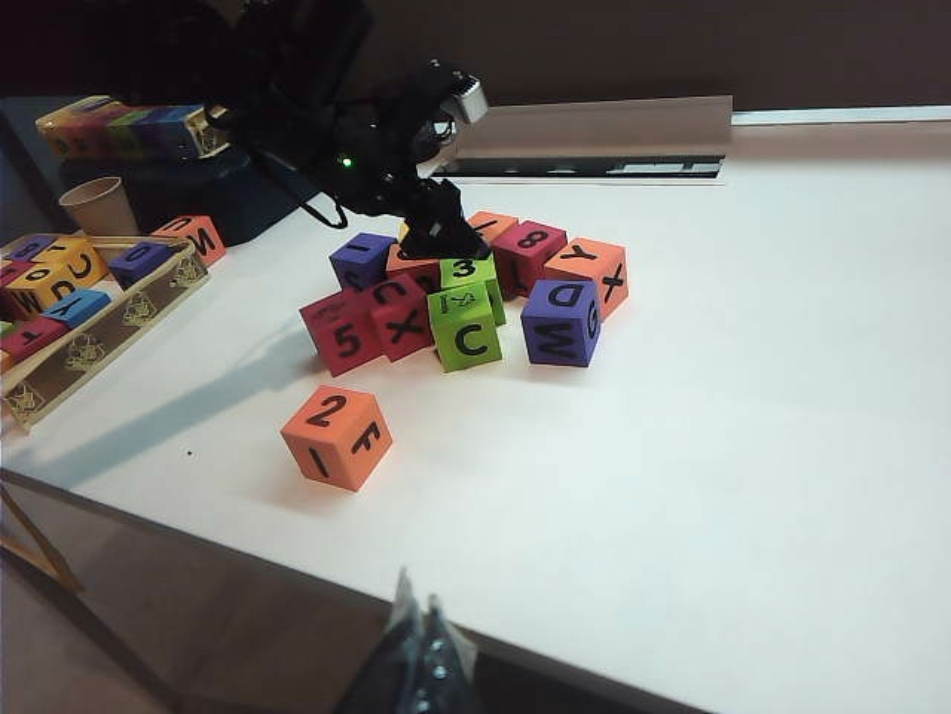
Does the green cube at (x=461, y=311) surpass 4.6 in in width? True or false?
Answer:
False.
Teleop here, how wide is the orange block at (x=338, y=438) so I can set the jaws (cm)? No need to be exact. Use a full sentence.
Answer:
A gripper closing on the orange block at (x=338, y=438) needs an opening of about 8 cm.
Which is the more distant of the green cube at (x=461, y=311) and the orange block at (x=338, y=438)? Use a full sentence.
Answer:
Between the green cube at (x=461, y=311) and the orange block at (x=338, y=438), the greater distance from the camera belongs to the green cube.
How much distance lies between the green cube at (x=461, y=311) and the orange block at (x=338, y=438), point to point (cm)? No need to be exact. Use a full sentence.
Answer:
Taking depth into account, the green cube at (x=461, y=311) and the orange block at (x=338, y=438) are 15 cm apart.
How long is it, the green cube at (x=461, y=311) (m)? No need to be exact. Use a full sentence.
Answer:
Judging from the image, the green cube at (x=461, y=311) is about 0.07 m long.
